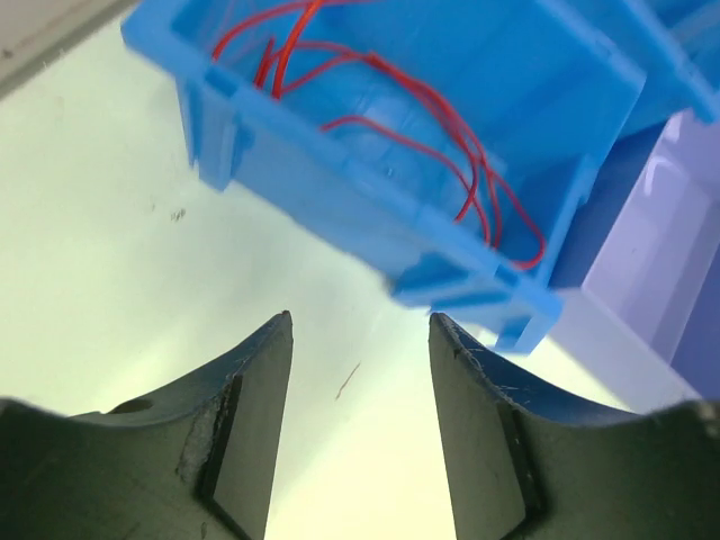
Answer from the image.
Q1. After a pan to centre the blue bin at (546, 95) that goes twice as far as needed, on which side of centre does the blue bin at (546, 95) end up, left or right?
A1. left

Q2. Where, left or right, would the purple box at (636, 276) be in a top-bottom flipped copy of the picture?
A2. right

